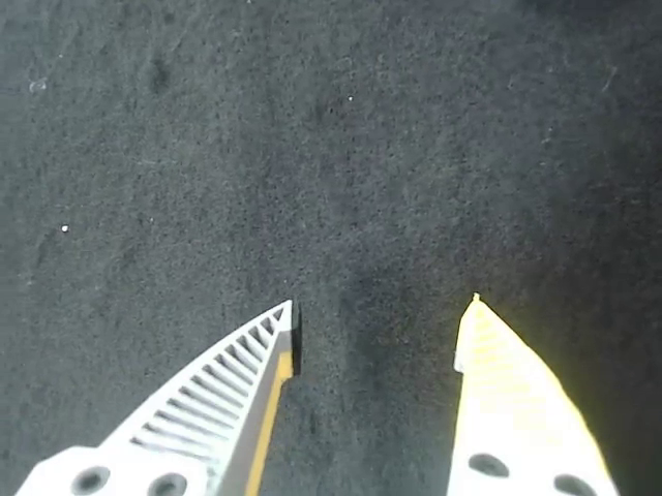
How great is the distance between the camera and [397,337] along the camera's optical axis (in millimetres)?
138

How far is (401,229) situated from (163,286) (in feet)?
0.266

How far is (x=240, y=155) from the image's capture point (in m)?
0.150

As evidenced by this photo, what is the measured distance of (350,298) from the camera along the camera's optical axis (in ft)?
0.464

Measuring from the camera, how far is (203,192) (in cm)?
15.4

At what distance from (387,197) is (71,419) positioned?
0.136 m

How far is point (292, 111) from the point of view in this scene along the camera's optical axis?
0.146 metres

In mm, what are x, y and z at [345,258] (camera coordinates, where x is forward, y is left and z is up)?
(142, -8, -5)

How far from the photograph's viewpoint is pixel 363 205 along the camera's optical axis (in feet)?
0.460

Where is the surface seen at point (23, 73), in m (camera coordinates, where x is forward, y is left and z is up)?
(0.173, 0.109, 0.061)

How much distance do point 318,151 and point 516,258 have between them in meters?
0.065

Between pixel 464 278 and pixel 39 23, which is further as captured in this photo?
pixel 39 23

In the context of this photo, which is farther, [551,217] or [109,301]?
[109,301]

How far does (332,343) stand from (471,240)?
5.1 centimetres

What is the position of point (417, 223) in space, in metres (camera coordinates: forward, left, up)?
(0.136, -0.028, 0.005)

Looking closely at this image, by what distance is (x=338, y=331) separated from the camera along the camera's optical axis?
14.3cm

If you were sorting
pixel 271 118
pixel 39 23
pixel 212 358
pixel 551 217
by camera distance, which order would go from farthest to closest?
1. pixel 39 23
2. pixel 271 118
3. pixel 551 217
4. pixel 212 358

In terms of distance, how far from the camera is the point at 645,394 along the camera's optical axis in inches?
4.79

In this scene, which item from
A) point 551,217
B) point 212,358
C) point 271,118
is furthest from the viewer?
point 271,118

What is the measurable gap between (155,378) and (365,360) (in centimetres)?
7.2

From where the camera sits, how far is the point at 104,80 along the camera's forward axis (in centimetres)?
16.3

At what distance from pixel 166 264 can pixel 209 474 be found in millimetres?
96
